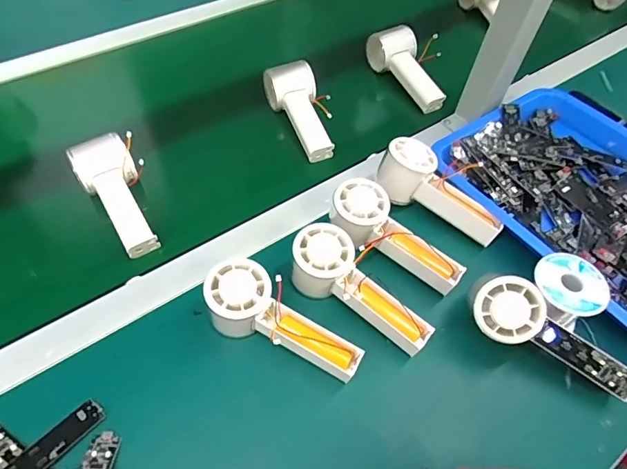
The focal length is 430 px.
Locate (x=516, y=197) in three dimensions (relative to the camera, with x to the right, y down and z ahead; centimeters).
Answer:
(24.0, -4.4, 51.1)

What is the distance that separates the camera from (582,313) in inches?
14.77

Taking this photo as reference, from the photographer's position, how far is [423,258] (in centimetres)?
43.7

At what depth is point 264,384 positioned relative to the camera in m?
0.416

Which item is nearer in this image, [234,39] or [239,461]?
[239,461]

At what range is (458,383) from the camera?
1.324 feet

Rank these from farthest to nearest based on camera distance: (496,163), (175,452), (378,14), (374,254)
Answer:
(378,14)
(496,163)
(374,254)
(175,452)

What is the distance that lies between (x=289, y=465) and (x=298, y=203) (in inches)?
11.14

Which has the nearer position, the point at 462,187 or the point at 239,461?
the point at 239,461

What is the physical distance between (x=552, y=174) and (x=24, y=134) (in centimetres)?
103.9

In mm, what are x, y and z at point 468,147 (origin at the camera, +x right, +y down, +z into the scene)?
(192, -108, 534)

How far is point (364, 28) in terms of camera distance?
36.09 inches

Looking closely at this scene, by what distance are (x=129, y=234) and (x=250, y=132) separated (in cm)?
69.8

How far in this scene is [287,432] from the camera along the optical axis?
402 millimetres

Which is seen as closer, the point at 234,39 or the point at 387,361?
the point at 387,361

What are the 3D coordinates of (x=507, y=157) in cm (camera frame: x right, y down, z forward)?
(24.3, -9.6, 54.0)

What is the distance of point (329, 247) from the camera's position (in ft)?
1.336

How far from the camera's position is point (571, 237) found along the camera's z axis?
0.472 m

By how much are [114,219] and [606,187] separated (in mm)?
568

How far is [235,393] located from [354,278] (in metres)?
0.158

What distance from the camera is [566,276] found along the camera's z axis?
0.394 metres

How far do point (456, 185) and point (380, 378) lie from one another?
23.5 cm

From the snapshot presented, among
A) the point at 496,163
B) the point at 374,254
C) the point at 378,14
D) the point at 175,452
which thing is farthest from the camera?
the point at 378,14
